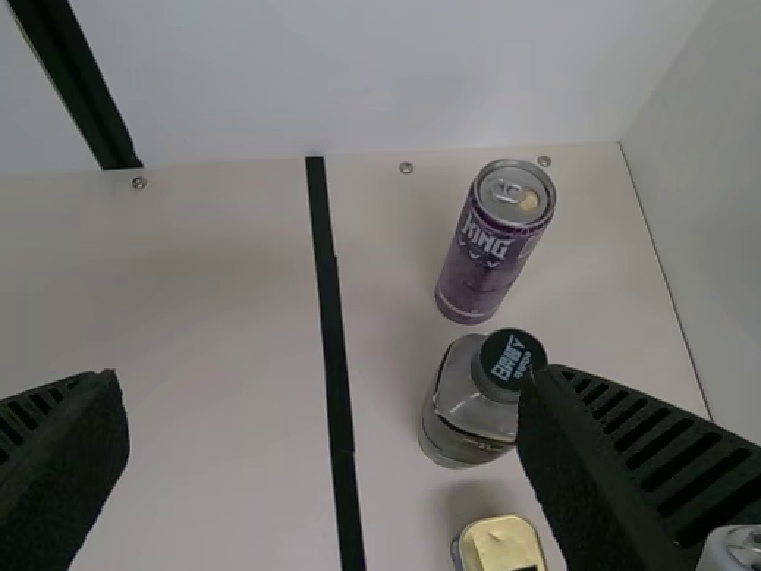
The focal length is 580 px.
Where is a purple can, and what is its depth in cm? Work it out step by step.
Location: (506, 215)
Edges: (459, 222), (525, 261)
Apparent size = sqrt((525 - 459)**2 + (261 - 222)**2) = 77 px
Real size ~ 5.3 cm
Distance = focal length * real size / apparent size = 580 * 5.3 / 77 = 39.9 cm
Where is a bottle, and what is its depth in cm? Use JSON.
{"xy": [471, 405], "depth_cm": 33.9}
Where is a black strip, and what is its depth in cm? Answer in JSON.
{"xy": [47, 21], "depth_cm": 40.4}
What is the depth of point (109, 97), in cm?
47.0
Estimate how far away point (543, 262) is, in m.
0.530
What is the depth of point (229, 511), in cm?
43.5
